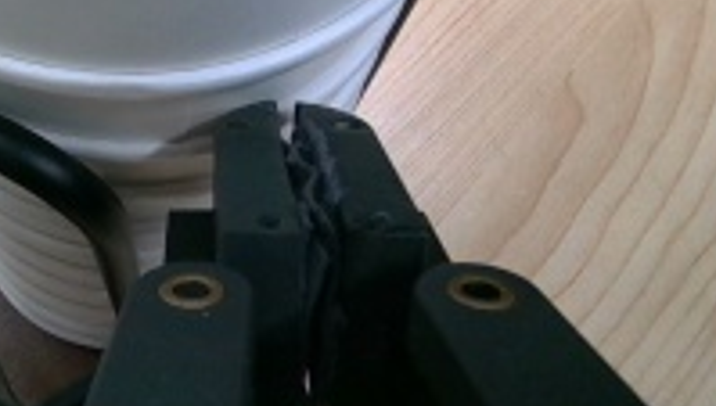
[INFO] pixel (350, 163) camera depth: 9 cm
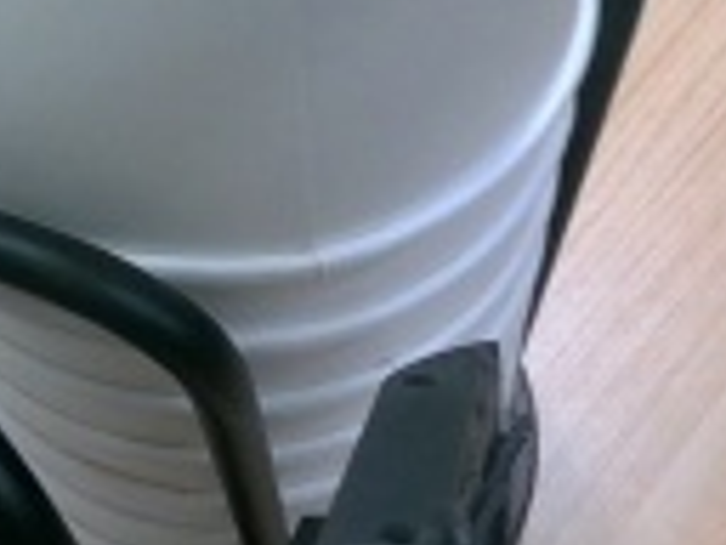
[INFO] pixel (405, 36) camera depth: 12 cm
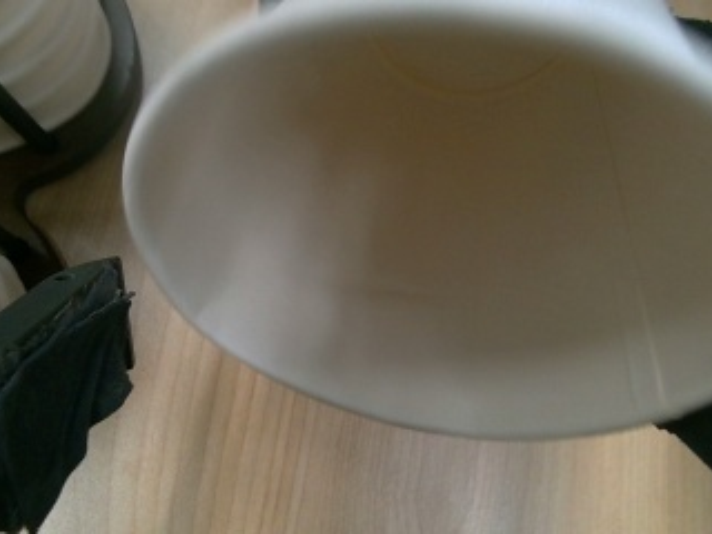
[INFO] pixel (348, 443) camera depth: 17 cm
